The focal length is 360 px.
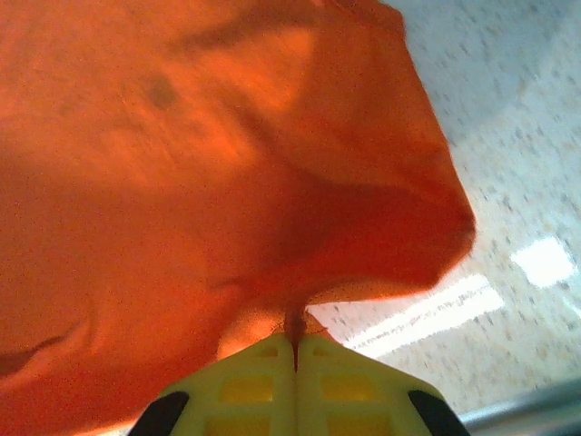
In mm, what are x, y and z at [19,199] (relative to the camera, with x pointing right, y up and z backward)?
(-236, 19, -304)

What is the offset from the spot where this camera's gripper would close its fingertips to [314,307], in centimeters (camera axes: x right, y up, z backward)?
(1.4, -2.3, -14.6)

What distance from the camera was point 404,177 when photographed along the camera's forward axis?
20.8 cm

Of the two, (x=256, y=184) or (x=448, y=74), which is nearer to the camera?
(x=448, y=74)

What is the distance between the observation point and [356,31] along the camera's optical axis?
20.2 centimetres

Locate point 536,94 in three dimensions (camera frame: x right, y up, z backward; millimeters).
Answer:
(126, 66, -182)

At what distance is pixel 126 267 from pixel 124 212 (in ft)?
0.148

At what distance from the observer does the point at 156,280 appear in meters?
0.277

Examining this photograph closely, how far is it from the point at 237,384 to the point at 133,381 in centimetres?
27.3

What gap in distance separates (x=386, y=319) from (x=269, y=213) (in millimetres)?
102

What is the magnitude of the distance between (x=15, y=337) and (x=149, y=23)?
30.7cm

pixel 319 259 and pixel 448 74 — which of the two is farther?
pixel 319 259

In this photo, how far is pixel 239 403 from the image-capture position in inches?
2.45

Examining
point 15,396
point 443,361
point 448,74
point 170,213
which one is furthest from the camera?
point 15,396

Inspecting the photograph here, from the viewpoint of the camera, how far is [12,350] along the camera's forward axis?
0.331 m

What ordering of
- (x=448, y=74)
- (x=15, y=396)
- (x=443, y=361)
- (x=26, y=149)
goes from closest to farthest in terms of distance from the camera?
(x=448, y=74) < (x=443, y=361) < (x=26, y=149) < (x=15, y=396)

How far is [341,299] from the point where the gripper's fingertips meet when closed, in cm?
14.2

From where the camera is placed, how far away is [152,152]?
25.7 centimetres

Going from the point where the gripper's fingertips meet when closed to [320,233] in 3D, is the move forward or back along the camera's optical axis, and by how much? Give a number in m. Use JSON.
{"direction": "forward", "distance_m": 0.136}

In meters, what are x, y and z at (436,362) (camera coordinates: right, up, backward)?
(0.091, -0.089, -0.223)

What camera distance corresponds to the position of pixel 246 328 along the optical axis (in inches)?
9.94

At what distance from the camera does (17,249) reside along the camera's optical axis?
31.6cm

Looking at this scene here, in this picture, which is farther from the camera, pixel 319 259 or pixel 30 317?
pixel 30 317

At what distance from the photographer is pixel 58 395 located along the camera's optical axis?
0.315m

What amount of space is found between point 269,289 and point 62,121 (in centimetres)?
20.9

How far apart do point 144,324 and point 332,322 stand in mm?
156

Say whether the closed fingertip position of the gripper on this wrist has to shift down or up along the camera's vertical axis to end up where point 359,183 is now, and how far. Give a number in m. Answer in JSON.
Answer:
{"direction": "up", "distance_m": 0.058}
